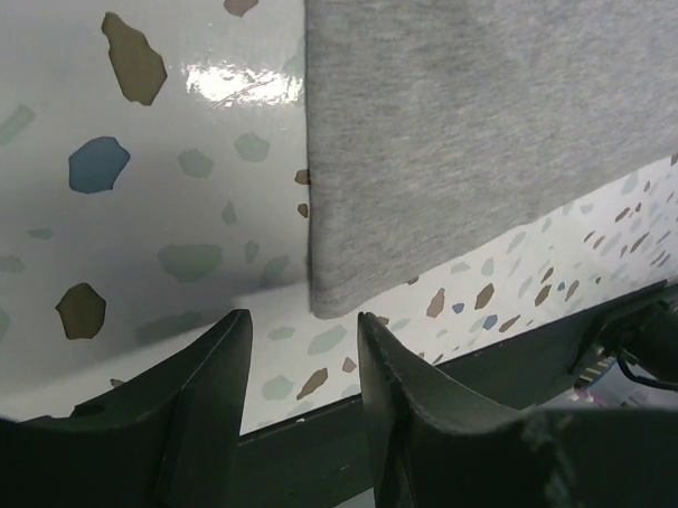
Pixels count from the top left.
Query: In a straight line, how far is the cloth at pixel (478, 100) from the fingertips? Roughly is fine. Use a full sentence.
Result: The Euclidean distance from the gripper fingertips to the cloth at pixel (478, 100) is 4 inches.
